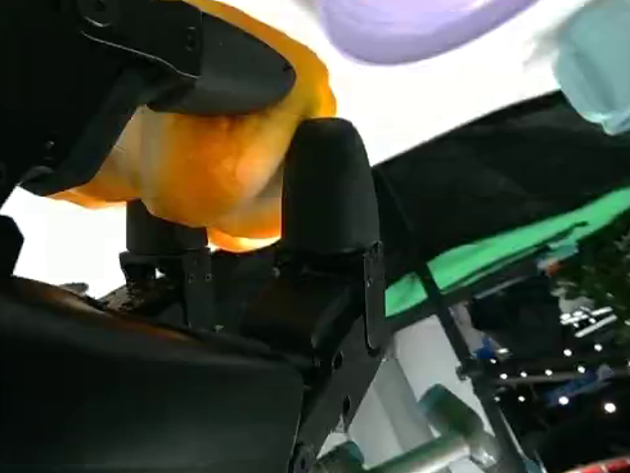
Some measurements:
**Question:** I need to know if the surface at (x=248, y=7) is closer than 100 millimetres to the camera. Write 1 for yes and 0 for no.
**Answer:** 0

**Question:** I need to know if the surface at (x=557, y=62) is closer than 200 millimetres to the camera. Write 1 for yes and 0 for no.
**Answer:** 0

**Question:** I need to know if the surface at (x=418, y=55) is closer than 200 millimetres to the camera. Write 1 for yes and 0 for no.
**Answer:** 0

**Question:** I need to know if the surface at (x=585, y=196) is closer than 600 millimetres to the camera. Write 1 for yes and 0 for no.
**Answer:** 0

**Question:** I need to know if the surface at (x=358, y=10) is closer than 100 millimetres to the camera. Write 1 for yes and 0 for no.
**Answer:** 0

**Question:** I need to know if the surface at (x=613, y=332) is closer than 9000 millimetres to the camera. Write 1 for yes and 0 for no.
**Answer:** 1

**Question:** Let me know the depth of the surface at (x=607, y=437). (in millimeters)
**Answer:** Approximately 4672 millimetres.

